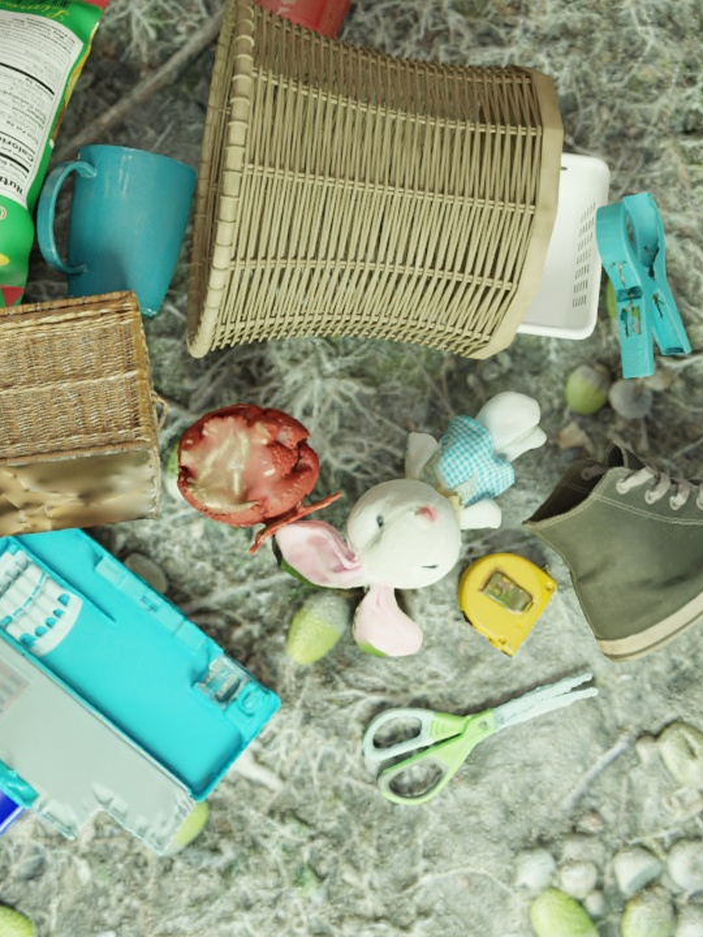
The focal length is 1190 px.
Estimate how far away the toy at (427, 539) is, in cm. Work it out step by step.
Endpoints: (298, 574), (536, 400)
Physical size ≈ 19.9 cm
Size in pixels = √((536 - 298)² + (574 - 400)²) = 295 px
Depth = focal length × physical size / size in pixels = 1190 × 19.9 / 295 = 80.3 cm
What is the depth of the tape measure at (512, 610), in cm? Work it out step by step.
Endpoints: (525, 557), (477, 631)
Physical size ≈ 6.2 cm
Size in pixels = √((525 - 477)² + (631 - 557)²) = 88 px
Depth = focal length × physical size / size in pixels = 1190 × 6.2 / 88 = 83.8 cm
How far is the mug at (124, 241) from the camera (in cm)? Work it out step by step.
Endpoints: (129, 147), (88, 296)
Physical size ≈ 10.6 cm
Size in pixels = √((129 - 88)² + (296 - 147)²) = 155 px
Depth = focal length × physical size / size in pixels = 1190 × 10.6 / 155 = 81.4 cm
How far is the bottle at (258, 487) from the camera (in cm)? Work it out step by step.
Endpoints: (204, 414), (277, 532)
Physical size ≈ 9.2 cm
Size in pixels = √((277 - 204)² + (532 - 414)²) = 139 px
Depth = focal length × physical size / size in pixels = 1190 × 9.2 / 139 = 78.8 cm
